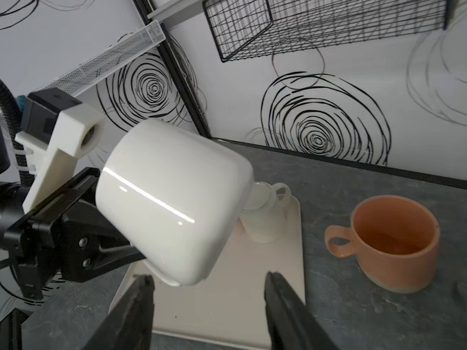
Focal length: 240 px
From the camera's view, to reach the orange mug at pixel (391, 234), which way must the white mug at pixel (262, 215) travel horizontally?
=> Right.
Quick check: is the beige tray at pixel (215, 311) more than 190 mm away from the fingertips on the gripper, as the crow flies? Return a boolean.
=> True
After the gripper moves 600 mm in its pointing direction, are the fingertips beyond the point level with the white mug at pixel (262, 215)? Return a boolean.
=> True
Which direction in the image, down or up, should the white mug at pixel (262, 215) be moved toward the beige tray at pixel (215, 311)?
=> Down.
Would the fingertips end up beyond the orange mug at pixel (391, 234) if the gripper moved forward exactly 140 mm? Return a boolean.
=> False
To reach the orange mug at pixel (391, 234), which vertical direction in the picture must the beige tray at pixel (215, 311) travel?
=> Up.
